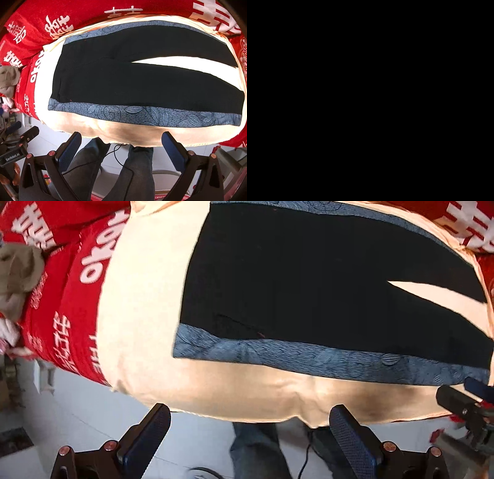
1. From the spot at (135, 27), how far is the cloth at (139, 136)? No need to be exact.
roughly 258mm
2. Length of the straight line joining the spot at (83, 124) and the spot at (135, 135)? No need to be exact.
roughly 120mm
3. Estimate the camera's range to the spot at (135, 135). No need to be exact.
roughly 183mm
